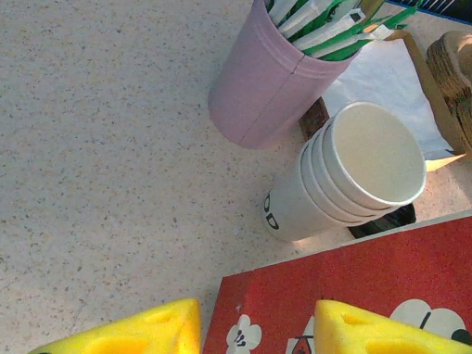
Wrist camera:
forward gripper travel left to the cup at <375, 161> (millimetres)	221
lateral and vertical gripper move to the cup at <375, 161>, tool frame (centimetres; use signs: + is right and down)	[+10, +5]
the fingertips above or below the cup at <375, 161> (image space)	below
